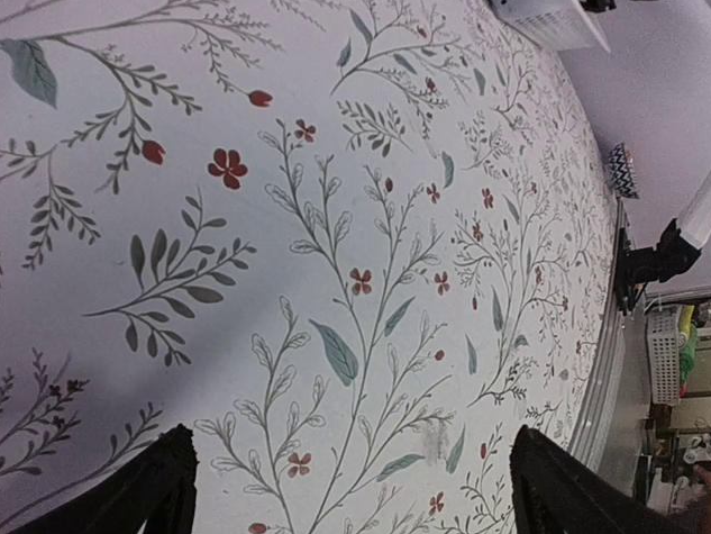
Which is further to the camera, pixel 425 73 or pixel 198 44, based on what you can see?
pixel 425 73

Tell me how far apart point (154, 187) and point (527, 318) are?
278 mm

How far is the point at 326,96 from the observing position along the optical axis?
183 mm

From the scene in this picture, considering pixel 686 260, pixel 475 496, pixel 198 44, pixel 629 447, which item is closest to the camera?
pixel 198 44

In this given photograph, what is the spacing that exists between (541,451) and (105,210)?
148 millimetres

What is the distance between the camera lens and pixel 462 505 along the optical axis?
207mm

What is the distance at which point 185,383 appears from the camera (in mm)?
121

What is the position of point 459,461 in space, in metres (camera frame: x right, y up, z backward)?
(0.064, -0.120, -0.210)

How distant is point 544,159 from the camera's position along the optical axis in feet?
1.236

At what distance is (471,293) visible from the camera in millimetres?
238

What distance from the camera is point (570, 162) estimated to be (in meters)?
0.452

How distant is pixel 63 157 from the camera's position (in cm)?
10.1

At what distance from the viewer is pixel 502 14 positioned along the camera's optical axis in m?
0.378

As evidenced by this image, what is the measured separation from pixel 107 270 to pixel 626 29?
82.7 centimetres

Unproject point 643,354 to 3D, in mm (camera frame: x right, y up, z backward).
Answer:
(658, -203, -693)

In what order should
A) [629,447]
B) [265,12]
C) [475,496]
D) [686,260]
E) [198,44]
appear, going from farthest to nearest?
[629,447]
[686,260]
[475,496]
[265,12]
[198,44]

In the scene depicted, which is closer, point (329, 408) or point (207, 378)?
point (207, 378)

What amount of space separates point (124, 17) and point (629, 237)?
2.986 feet

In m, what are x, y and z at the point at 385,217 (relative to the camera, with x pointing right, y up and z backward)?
(0.016, 0.026, -0.197)

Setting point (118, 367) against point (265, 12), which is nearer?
point (118, 367)

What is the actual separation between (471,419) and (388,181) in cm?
15.4

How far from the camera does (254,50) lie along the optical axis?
0.518ft
